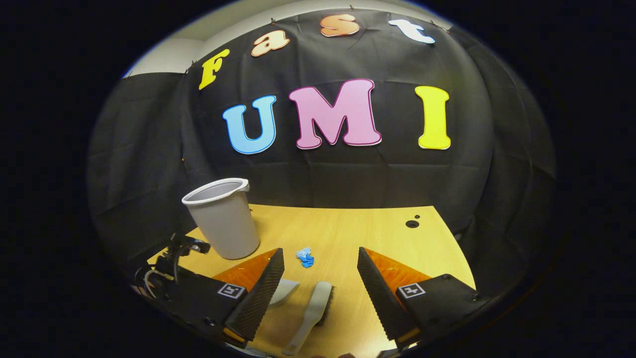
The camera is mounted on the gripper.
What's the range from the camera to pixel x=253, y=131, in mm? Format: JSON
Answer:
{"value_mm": 669}
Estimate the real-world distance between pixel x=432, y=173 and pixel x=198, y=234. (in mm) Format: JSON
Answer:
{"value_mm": 1092}
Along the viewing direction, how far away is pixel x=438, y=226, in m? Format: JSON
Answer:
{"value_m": 0.447}
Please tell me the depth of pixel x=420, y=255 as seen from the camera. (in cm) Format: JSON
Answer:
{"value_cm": 34.3}
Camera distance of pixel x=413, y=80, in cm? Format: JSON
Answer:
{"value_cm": 41.0}
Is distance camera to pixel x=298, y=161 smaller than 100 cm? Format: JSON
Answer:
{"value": true}
